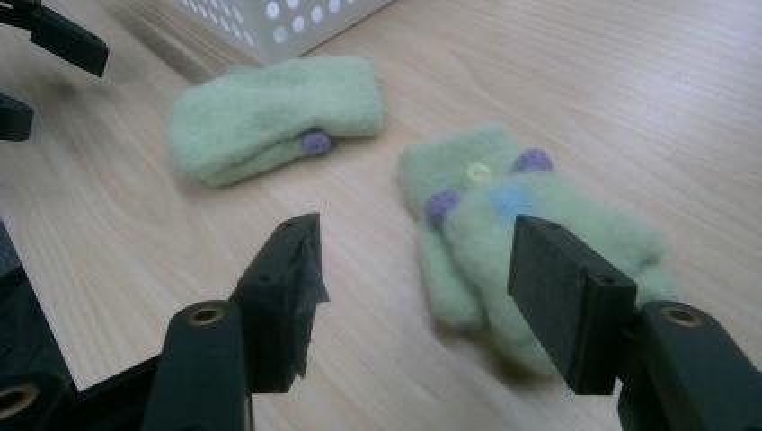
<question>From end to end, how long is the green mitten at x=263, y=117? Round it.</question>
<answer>0.11 m.</answer>
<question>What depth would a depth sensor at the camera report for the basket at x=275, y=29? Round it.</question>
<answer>0.24 m.</answer>
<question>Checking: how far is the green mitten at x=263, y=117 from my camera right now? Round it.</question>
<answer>0.20 m.</answer>
